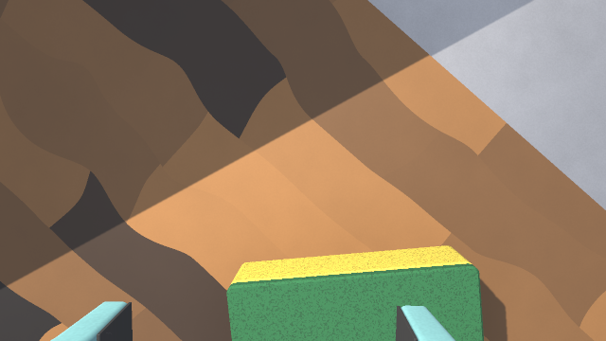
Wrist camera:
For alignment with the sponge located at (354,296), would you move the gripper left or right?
Right.
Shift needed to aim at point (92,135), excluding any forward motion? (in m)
Left 0.102 m, up 0.054 m.
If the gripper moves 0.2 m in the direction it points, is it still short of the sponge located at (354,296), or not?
No.
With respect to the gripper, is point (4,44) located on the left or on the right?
Left.
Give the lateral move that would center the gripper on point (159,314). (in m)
Left 0.069 m.
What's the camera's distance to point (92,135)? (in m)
Approximately 0.238 m.
